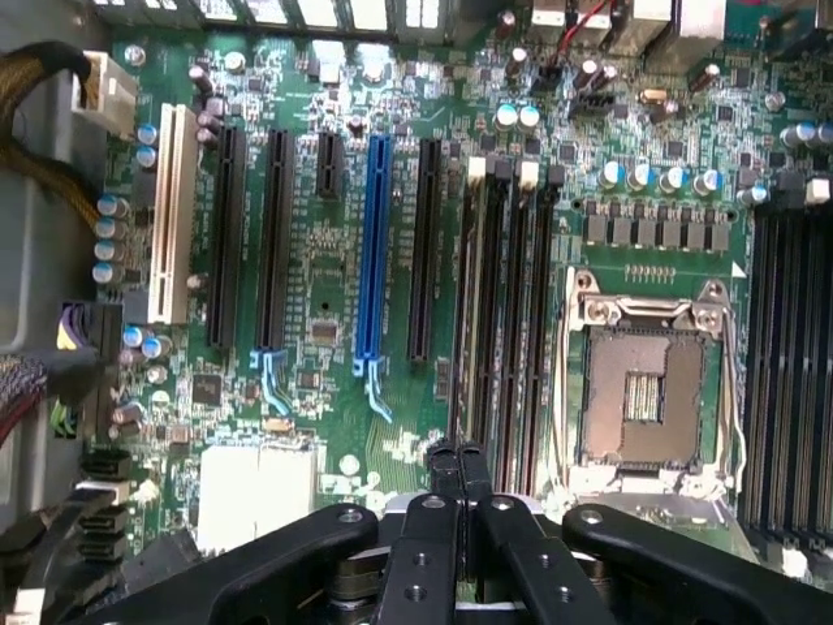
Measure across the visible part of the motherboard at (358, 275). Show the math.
Real size ≈ 27.1 cm
Opposite edges: (94, 273), (750, 280)
Size in pixels = √((750 − 94)² + (280 − 273)²) = 656 px
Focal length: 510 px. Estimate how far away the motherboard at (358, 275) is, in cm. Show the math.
Distance = focal length × real size / size in pixels = 510 × 27.1 / 656 = 21.1 cm
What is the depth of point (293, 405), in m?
0.214
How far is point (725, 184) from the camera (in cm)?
21.5
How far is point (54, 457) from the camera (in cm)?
20.1
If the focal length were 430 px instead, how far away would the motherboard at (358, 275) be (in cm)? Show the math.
Distance = focal length × real size / size in pixels = 430 × 27.1 / 656 = 17.8 cm
